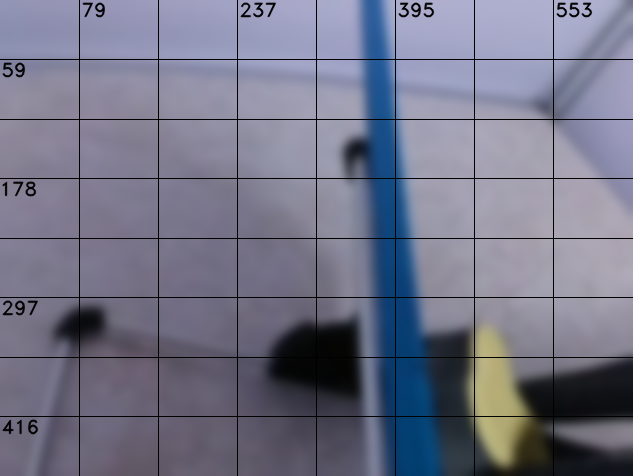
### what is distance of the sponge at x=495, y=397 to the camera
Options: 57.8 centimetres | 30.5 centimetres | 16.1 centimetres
16.1 centimetres

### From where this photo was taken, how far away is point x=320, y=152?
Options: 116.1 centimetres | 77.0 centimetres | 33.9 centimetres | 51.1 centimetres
51.1 centimetres

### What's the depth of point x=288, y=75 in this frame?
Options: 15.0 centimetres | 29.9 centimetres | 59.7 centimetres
59.7 centimetres

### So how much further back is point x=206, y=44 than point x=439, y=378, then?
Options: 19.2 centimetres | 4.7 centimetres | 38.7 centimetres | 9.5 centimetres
38.7 centimetres

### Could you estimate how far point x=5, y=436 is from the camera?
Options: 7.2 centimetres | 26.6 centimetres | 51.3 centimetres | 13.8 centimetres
26.6 centimetres

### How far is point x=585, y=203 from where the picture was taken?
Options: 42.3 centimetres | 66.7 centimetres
66.7 centimetres

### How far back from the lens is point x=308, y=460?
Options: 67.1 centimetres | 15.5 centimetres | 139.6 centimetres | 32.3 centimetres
32.3 centimetres

